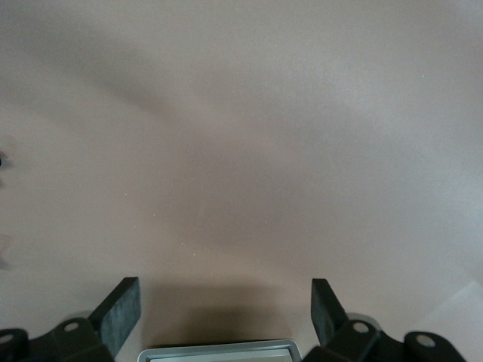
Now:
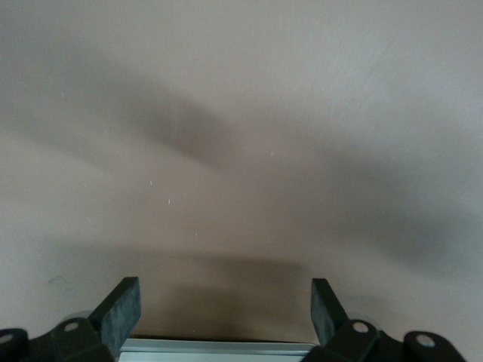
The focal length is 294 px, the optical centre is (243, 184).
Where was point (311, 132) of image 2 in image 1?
[291, 208]
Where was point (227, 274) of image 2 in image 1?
[231, 298]
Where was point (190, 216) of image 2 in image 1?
[207, 263]
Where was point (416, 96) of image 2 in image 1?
[357, 185]
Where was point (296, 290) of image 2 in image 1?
[279, 304]
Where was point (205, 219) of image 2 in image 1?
[218, 263]
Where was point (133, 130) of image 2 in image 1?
[173, 212]
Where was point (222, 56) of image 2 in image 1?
[236, 169]
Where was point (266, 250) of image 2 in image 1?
[259, 280]
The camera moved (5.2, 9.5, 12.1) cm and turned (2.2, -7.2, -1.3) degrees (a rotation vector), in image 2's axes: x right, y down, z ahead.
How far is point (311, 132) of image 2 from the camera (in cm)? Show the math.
In image 1: (291, 208)
Lens distortion: small
Without the rotation = (291, 208) rotated by (-2.2, 7.2, 1.3) degrees = (329, 222)
Shift in y = 222 - 132 = 90 px
Pixels from centre = 222 - 184 = 38 px
Depth = (focal length * move down - pixels from centre * move ahead) / shift = (294 * 9.5 - 38 * 12.1) / 90 = (2793 - 459.8) / 90 = 2333.2 / 90 = 25.9 cm
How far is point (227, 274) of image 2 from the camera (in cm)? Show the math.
In image 1: (231, 298)
Lens distortion: small
Without the rotation = (231, 298) rotated by (-2.2, 7.2, 1.3) degrees = (265, 312)
Shift in x = 265 - 227 = 38 px
Pixels from centre = 265 - 243 = 22 px
Depth = (focal length * move right - pixels from centre * move ahead) / shift = (294 * 5.2 - 22 * 12.1) / 38 = (1528.8 - 266.2) / 38 = 1262.6 / 38 = 33.2 cm
